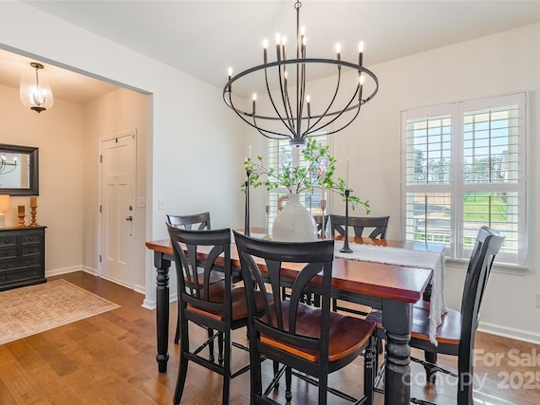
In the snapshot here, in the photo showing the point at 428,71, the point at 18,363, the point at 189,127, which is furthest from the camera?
the point at 189,127

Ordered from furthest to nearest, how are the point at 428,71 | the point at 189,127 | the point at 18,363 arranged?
1. the point at 189,127
2. the point at 428,71
3. the point at 18,363

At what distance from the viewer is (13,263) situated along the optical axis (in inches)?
146

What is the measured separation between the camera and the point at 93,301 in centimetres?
335

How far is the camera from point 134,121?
378cm

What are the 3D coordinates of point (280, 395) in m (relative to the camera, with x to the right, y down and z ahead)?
(0.06, 1.20, 1.82)

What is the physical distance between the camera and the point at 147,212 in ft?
10.7

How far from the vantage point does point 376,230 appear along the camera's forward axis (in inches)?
101

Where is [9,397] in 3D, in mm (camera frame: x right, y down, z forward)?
(-1585, 1191, 1753)

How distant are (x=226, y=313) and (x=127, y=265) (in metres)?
2.92

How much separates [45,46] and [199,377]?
9.34 ft

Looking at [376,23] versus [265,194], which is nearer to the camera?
[376,23]

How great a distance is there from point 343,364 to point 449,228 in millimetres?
2167

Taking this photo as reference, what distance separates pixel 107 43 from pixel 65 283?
3.18 m

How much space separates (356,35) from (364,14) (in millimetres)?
312

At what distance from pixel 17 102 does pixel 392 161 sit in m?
5.00

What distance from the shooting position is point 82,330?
8.63ft

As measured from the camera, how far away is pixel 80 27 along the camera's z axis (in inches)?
101

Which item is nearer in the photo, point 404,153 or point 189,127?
point 404,153

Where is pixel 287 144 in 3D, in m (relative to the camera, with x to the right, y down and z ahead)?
(0.23, -0.78, 3.95)

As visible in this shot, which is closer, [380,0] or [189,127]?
[380,0]

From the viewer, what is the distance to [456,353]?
4.50ft

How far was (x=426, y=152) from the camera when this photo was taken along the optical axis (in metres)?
2.97
